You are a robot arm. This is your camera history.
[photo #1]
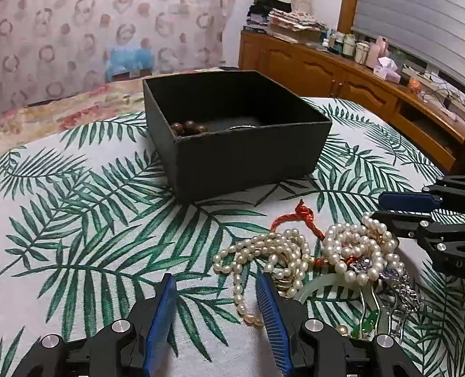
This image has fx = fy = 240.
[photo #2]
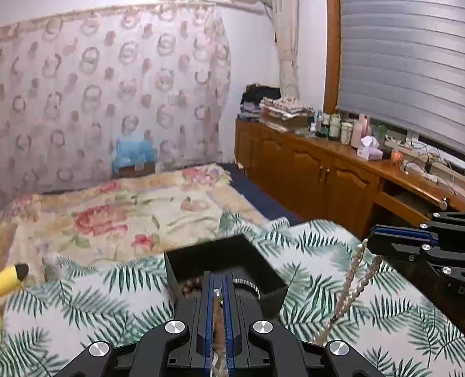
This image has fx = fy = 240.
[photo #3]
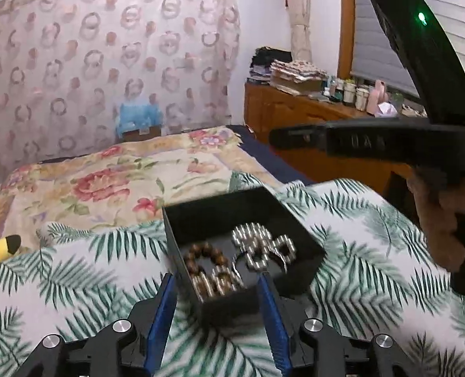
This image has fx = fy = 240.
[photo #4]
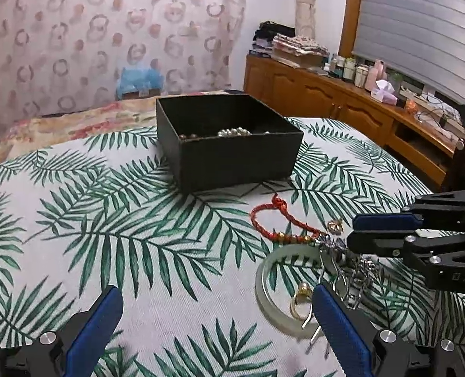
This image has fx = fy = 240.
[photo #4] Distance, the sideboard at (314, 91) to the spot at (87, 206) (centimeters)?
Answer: 162.4 cm
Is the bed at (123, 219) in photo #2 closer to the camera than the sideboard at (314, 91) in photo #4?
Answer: yes
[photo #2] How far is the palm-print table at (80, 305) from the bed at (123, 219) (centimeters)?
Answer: 79.0 cm
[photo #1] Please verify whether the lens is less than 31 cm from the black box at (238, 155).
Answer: yes
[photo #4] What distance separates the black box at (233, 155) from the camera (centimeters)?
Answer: 22.0 cm
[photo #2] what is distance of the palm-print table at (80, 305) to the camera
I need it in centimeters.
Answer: 27.4 cm
